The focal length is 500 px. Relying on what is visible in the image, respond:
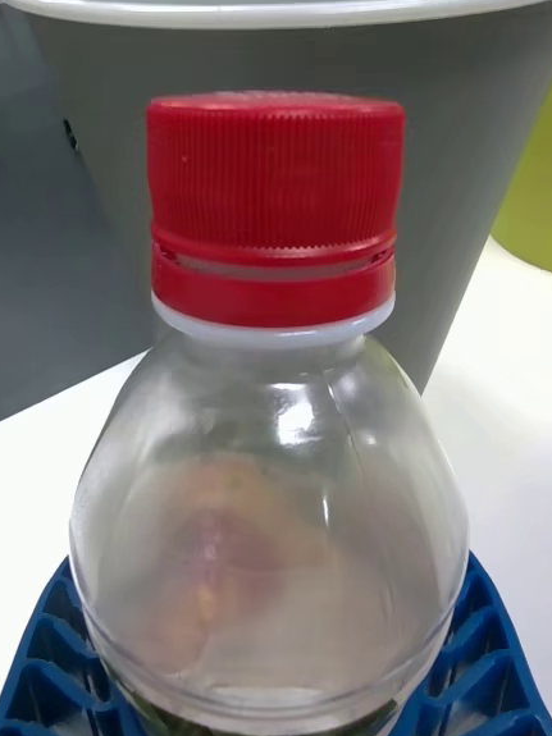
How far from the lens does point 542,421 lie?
12.18 inches

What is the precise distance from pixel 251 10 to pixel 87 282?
1792 mm

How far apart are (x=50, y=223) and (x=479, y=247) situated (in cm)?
217.3

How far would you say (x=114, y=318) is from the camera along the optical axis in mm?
1626

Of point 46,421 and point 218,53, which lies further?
point 46,421

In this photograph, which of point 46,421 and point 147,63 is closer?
point 147,63

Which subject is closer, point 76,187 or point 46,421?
point 46,421

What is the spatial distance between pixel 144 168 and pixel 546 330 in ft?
1.050

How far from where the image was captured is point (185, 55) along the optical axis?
119 millimetres

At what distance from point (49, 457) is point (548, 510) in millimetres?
289

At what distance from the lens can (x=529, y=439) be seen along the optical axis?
11.85 inches

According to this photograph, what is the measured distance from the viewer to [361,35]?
0.365ft

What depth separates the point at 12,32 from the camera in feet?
13.543

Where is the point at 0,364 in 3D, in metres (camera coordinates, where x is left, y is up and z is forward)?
(0.828, 0.012, 1.499)

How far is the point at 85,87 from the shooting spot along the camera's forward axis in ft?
0.474

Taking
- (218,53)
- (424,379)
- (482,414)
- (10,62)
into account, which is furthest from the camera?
(10,62)

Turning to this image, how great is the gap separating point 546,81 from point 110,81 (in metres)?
0.135

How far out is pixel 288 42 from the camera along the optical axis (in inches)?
4.41

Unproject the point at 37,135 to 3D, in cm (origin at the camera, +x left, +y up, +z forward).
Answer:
(132.4, 129.5, 273.1)

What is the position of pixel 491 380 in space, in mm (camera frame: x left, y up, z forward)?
(-143, -8, 335)

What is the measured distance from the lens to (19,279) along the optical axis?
1.790m

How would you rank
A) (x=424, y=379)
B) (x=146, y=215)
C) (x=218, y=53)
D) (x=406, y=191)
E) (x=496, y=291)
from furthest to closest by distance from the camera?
(x=496, y=291)
(x=424, y=379)
(x=146, y=215)
(x=406, y=191)
(x=218, y=53)

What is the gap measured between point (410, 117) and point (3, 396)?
1.517m
